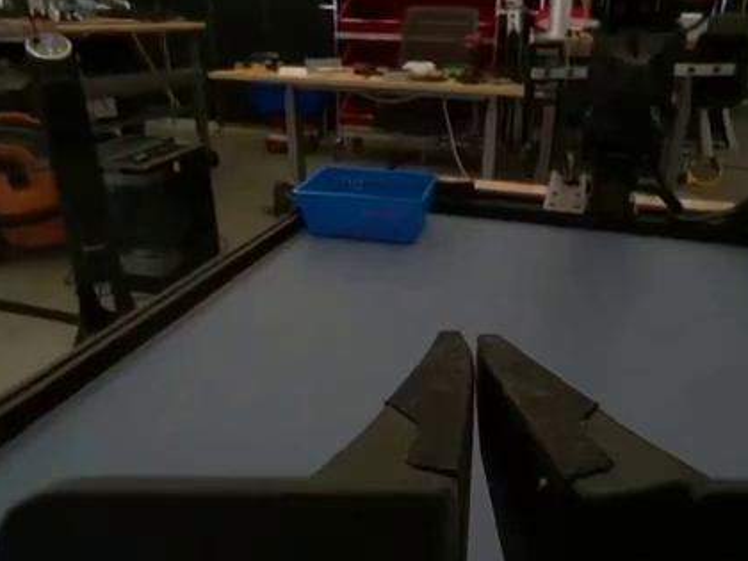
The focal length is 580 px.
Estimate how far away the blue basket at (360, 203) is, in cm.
64.9
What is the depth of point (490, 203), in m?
0.75
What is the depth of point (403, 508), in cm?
3.5
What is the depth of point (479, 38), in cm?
326.4
